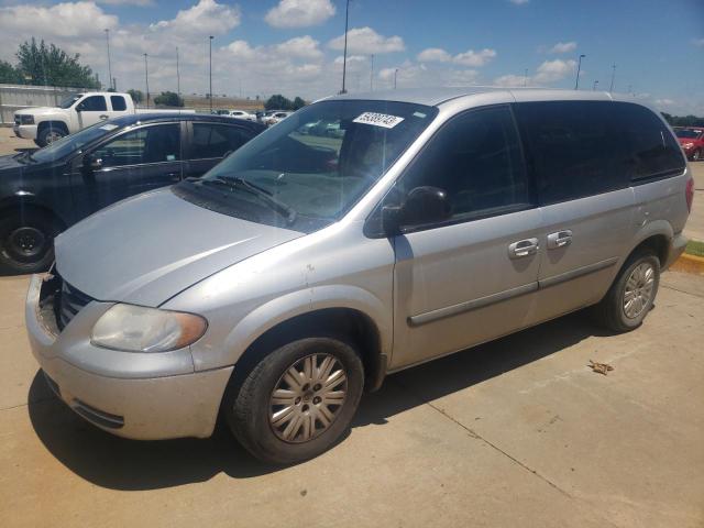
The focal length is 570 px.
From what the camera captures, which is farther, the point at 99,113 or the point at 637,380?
the point at 99,113

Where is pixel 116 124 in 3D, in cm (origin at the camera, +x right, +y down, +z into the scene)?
(-253, -149, 614)

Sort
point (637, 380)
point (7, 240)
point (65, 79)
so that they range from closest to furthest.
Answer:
point (637, 380) → point (7, 240) → point (65, 79)

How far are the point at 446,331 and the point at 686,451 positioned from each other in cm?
146

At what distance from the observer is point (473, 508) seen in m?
2.63

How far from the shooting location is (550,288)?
3.73m

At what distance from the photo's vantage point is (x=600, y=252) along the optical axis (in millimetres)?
4008

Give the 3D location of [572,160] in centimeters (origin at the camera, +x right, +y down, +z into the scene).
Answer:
(146, -69, 379)

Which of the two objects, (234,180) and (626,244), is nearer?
(234,180)

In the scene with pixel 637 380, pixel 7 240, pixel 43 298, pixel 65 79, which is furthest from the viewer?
pixel 65 79

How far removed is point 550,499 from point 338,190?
6.04 ft

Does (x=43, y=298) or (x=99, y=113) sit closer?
(x=43, y=298)

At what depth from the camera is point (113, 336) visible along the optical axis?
2.41 m

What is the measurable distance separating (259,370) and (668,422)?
8.24ft

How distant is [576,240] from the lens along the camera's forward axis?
12.4 ft

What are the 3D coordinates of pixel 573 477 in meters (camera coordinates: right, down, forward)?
(1.11, 1.07, 2.87)

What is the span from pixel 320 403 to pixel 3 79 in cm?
7335

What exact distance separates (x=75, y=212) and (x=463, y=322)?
4.38 meters

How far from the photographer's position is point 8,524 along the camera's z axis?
2395 millimetres

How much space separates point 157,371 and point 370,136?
5.82 feet

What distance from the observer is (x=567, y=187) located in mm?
3729

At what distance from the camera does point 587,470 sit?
2.94 meters

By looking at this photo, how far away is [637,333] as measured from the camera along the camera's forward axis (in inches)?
188
